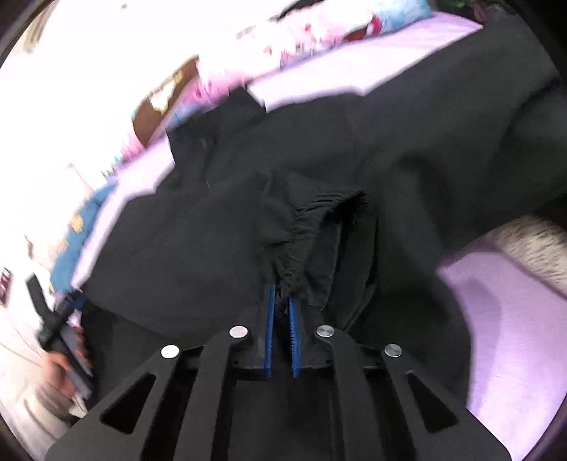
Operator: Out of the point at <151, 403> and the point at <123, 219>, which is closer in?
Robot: the point at <151, 403>
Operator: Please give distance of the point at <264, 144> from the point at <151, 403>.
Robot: 9.6 inches
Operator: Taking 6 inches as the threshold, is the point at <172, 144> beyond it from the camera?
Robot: yes
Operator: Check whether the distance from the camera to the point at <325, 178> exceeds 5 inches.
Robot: yes
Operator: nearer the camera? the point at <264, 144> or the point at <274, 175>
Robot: the point at <274, 175>
